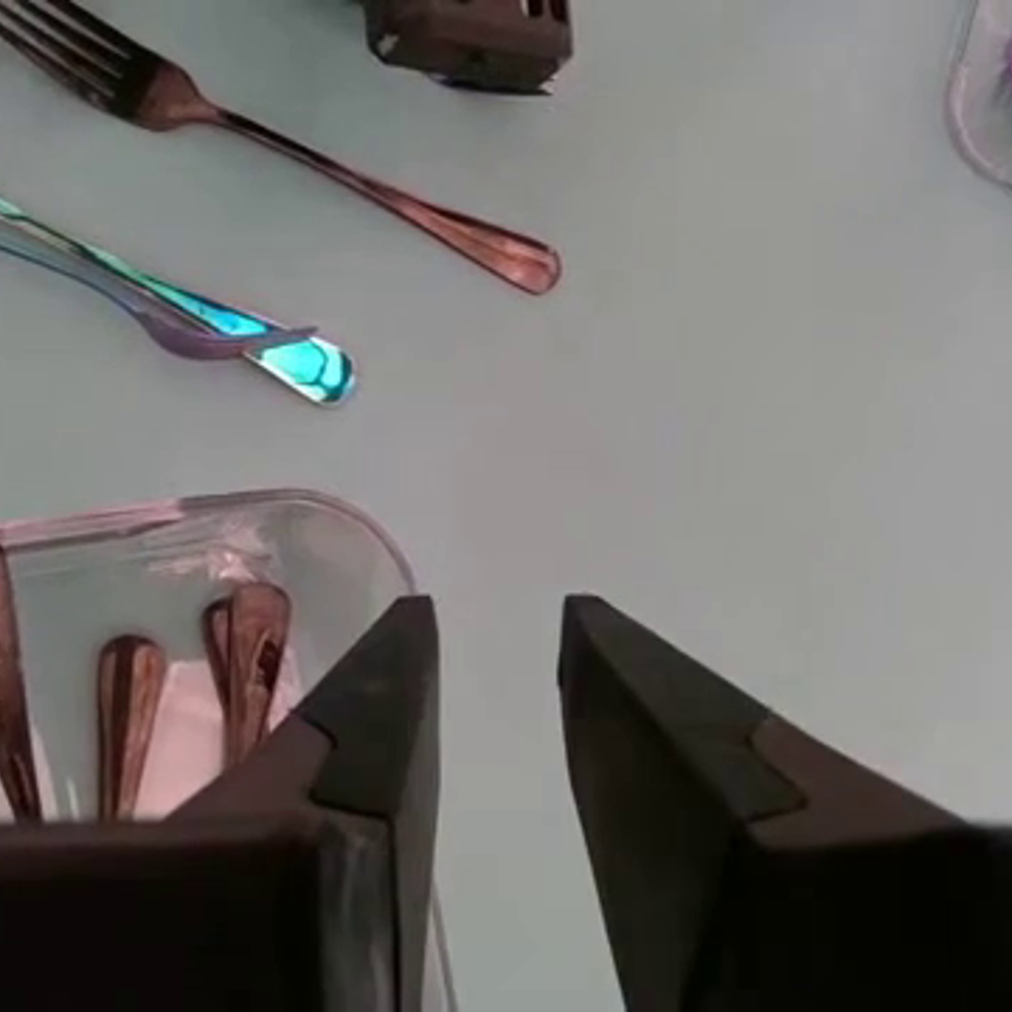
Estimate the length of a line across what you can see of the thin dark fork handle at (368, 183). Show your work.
Physical span ≈ 13.4 cm
Opposite edges: (219, 109), (559, 279)
Span in pixels = sqrt((559 - 219)^2 + (279 - 109)^2) = 380 px
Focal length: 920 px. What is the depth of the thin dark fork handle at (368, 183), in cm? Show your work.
Depth = focal length * physical span / span in pixels = 920 * 13.4 / 380 = 32.4 cm
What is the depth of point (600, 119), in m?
0.352
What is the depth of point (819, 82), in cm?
38.8
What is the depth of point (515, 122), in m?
0.340
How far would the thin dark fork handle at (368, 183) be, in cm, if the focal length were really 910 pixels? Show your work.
Depth = focal length * physical span / span in pixels = 910 * 13.4 / 380 = 32.1 cm
